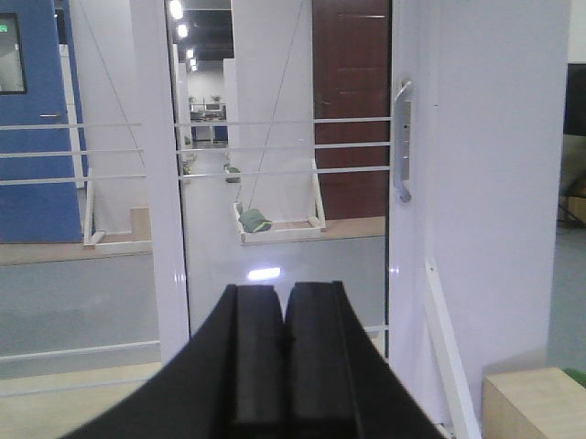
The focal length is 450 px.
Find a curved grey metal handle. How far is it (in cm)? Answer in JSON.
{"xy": [401, 114], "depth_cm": 121.5}
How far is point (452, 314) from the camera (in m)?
1.358
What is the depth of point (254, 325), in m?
0.094
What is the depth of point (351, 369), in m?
0.081
